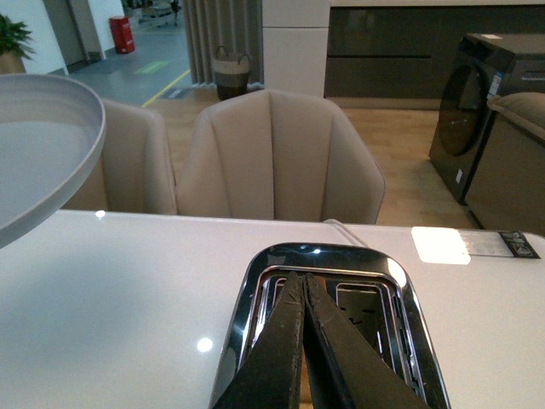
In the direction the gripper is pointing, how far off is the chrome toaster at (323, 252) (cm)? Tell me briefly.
Estimated 18.2 cm.

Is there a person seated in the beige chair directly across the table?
No, it is empty.

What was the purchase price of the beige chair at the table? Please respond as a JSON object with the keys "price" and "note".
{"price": null, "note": "The price of the chair cannot be determined from the photo."}

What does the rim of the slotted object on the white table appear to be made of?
Shiny metal, possibly chrome

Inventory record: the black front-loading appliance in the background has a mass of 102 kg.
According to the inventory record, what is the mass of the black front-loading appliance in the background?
The recorded mass of the appliance is 102 kg.

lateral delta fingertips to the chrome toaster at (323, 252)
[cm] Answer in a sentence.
My estimate is 3.9 cm right.

